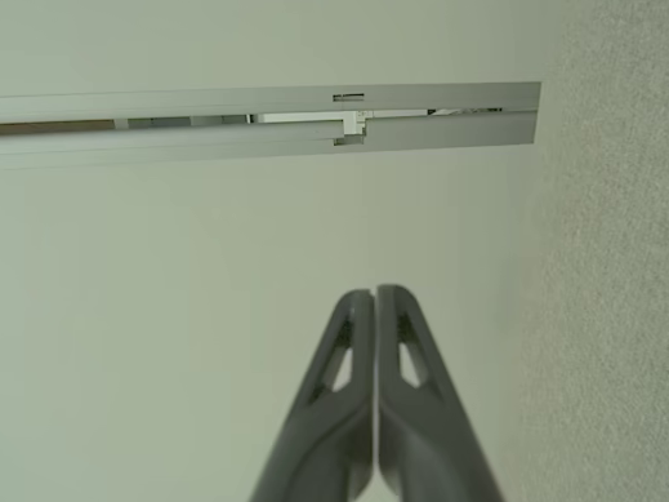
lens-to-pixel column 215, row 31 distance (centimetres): 67.9
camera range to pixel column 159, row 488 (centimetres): 101.0
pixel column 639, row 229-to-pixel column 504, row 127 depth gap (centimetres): 47.7
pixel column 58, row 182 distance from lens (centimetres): 73.3
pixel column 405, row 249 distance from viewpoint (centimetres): 81.4
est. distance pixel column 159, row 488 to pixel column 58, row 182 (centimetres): 53.3
